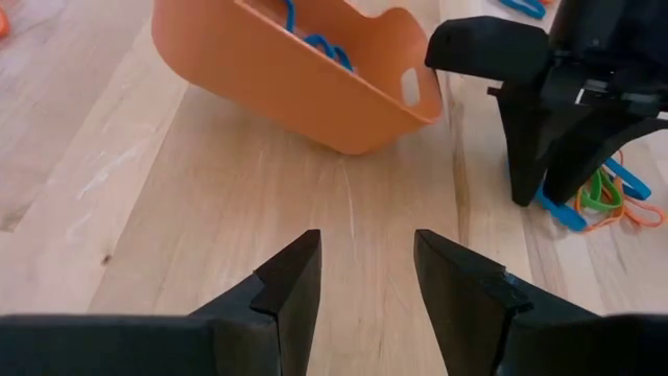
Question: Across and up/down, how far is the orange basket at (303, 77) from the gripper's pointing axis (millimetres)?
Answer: Go 26 millimetres left and 51 millimetres up.

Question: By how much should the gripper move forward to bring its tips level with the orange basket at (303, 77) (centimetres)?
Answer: About 6.8 centimetres.

